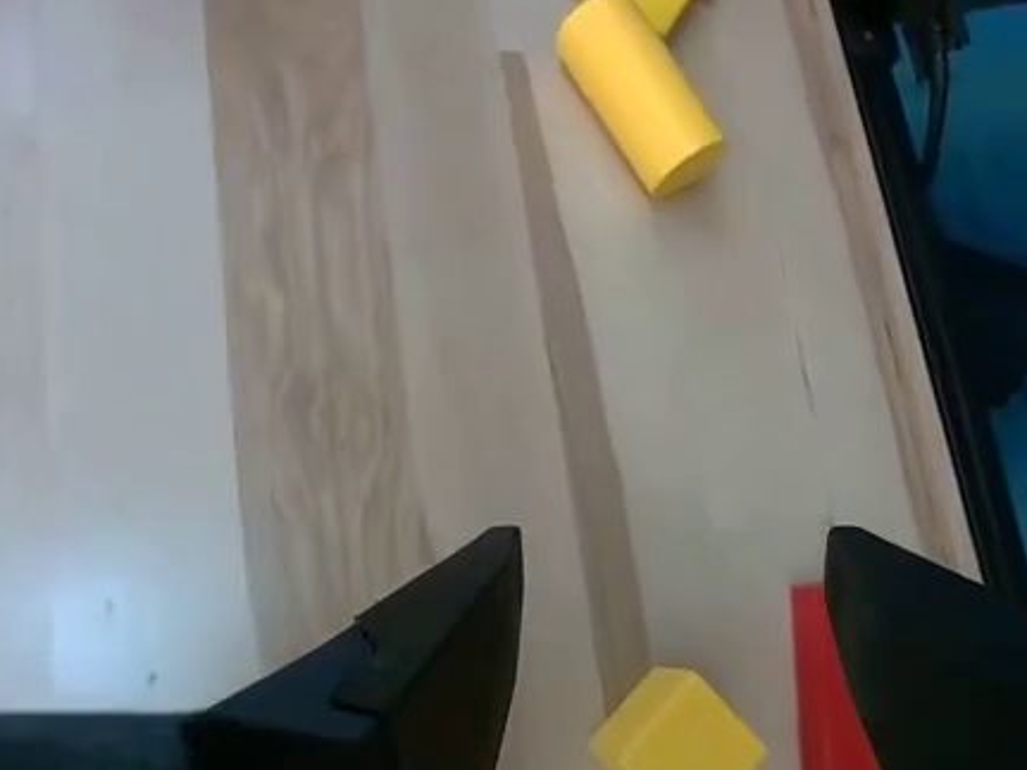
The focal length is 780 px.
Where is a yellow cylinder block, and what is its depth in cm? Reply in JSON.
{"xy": [637, 96], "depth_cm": 23.8}
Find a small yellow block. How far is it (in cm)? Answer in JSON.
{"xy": [677, 754], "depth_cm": 18.8}
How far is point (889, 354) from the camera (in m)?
0.28
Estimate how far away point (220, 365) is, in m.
0.21
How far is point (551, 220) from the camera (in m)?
0.25
